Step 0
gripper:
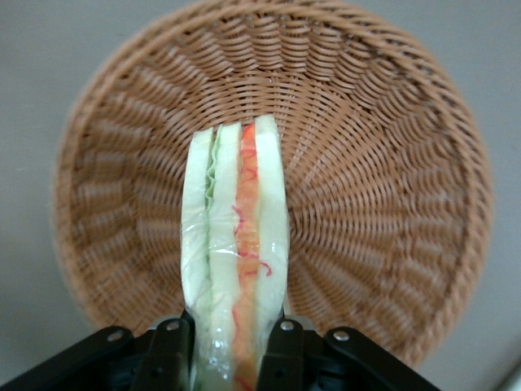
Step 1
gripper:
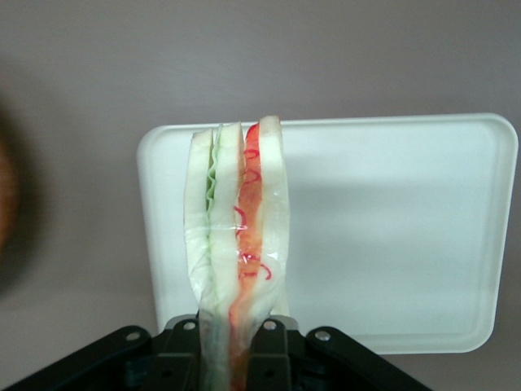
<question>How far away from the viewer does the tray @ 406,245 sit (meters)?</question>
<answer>about 0.342 m</answer>
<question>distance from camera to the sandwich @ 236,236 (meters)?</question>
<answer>about 0.134 m</answer>
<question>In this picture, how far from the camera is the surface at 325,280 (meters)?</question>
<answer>about 0.353 m</answer>
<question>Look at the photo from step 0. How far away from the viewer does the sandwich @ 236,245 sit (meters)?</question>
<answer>about 0.138 m</answer>
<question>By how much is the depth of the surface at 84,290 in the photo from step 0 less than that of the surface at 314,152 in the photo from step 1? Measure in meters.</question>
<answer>0.097 m</answer>
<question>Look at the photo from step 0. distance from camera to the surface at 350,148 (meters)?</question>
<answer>about 0.238 m</answer>
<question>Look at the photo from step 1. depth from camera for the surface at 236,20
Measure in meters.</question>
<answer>about 0.302 m</answer>
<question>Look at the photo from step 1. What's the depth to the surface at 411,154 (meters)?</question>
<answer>about 0.322 m</answer>
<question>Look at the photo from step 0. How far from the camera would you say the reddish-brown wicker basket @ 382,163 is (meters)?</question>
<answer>about 0.240 m</answer>
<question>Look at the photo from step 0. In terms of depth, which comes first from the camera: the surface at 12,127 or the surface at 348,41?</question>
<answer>the surface at 348,41</answer>
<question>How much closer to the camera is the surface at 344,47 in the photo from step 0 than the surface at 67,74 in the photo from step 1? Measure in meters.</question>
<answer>0.118 m</answer>
